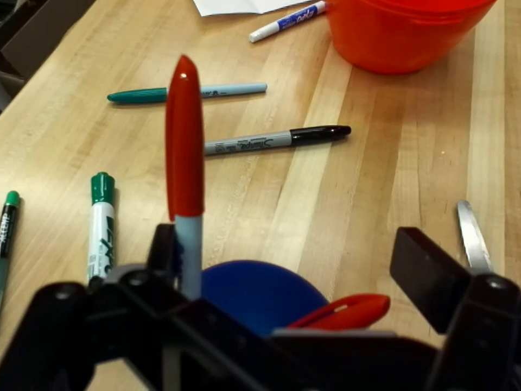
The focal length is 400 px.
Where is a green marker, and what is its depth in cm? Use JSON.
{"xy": [100, 250], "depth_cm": 27.1}
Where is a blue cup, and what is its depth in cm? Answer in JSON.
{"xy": [254, 289], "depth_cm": 17.5}
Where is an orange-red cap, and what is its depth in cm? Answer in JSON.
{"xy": [184, 155], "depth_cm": 13.9}
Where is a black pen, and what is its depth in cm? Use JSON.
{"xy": [315, 134], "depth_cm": 32.4}
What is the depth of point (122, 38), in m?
0.408
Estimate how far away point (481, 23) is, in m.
0.405
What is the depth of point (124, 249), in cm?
29.1
